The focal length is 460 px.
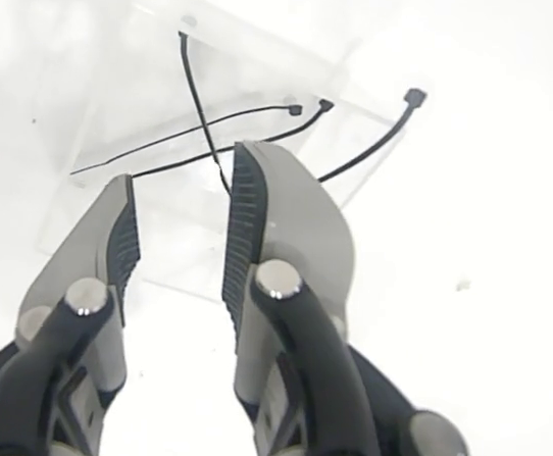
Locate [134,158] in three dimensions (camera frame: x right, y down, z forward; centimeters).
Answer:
(-6.0, -2.9, 17.9)

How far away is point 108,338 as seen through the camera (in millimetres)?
82

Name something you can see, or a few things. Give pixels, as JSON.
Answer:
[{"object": "clear plastic plate", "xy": [162, 0]}]

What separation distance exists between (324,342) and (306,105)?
0.395 ft

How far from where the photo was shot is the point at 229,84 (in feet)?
0.555

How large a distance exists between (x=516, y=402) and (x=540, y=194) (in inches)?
6.88

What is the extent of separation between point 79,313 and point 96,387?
0.014 meters

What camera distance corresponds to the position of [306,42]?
0.166m

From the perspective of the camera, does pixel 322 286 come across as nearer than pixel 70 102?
Yes

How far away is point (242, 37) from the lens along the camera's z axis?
15.9 centimetres

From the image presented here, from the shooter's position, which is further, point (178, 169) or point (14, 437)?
point (178, 169)

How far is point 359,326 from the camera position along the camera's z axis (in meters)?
0.278

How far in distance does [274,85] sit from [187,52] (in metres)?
0.036

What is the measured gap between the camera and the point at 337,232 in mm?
103

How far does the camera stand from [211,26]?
6.06 inches

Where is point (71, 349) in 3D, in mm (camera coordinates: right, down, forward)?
(-35, 21, 75)

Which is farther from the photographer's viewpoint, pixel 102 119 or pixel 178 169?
pixel 178 169

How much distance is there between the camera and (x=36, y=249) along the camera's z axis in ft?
0.648
